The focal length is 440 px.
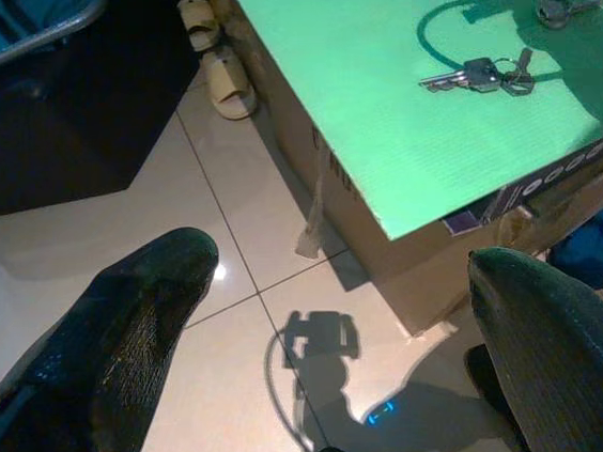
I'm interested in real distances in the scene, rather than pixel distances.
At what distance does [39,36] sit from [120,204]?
0.358m

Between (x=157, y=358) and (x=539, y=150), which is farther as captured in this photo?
(x=539, y=150)

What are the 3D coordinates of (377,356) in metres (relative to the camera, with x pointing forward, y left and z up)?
(0.767, -0.138, -0.235)

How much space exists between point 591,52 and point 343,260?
0.582m

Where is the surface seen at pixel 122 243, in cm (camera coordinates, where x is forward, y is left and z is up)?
(87.8, 36.8, -3.8)

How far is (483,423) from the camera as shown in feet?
2.335

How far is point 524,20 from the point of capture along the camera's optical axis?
0.314m

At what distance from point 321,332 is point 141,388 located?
0.740 metres

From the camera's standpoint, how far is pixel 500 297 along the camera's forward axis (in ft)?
0.287

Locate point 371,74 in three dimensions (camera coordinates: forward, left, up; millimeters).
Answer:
(302, -50, 106)

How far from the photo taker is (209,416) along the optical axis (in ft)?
2.437

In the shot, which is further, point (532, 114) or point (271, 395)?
point (271, 395)

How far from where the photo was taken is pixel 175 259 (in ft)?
0.282

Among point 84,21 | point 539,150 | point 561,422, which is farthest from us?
point 84,21

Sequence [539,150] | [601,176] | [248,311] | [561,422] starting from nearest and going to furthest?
[561,422], [539,150], [601,176], [248,311]

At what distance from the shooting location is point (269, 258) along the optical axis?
0.851 m

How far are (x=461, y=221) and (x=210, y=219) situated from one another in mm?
667

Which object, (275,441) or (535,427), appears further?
(275,441)

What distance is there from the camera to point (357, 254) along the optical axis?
31.93 inches

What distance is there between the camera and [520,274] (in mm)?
84

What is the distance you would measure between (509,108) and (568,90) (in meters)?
0.044

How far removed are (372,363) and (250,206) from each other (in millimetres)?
389

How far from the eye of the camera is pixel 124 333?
0.066 meters
